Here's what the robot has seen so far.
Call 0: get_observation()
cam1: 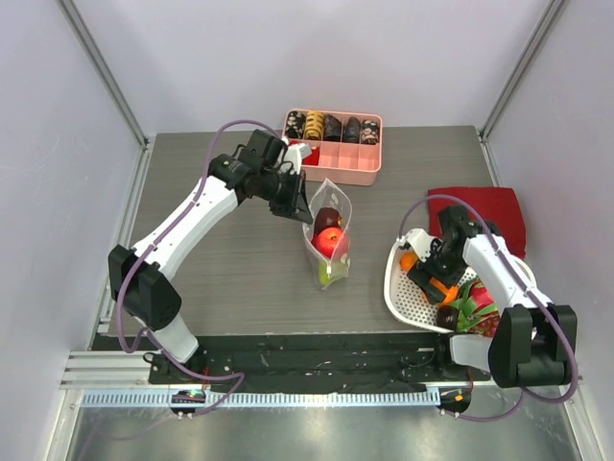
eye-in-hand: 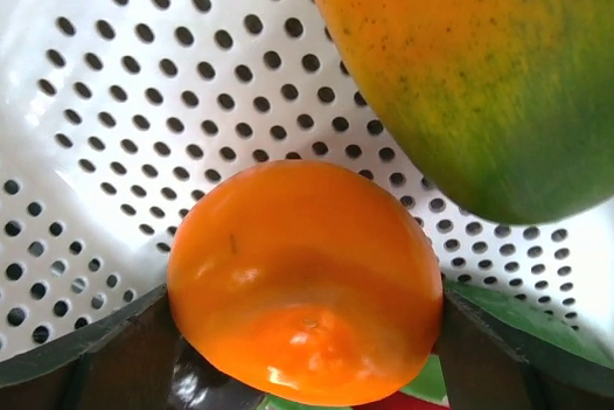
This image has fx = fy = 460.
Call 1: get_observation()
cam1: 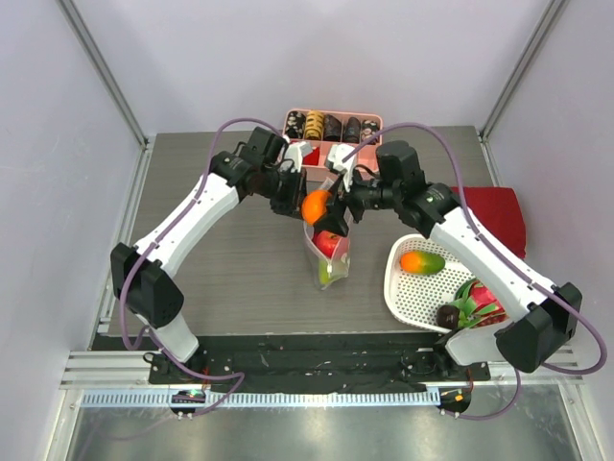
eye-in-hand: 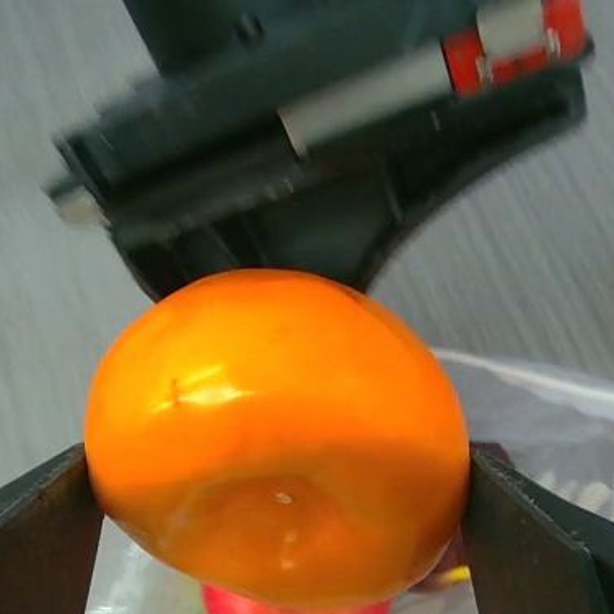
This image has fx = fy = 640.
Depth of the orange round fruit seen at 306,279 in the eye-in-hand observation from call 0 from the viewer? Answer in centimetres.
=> The orange round fruit seen at 306,279 in the eye-in-hand observation from call 0 sits about 11.0 cm away.
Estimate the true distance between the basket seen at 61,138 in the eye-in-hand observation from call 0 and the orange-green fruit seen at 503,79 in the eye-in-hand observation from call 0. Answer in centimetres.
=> It's about 15.3 cm.
